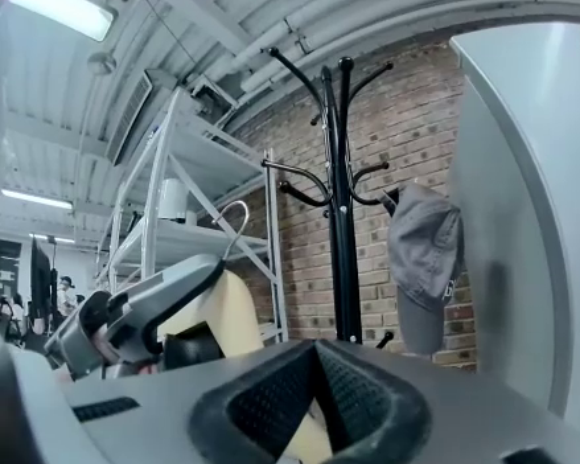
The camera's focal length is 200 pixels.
How far is the rack at (344, 213) from where the picture was taken, in mm? A rough figure will do.
Answer: 367
I want to know how far the point at (148, 124) is from the camera. Measure in mm. A rough figure will do.
Answer: 1524
distance camera the point at (186, 142)
Measure in mm. A rough figure will do.
Answer: 840
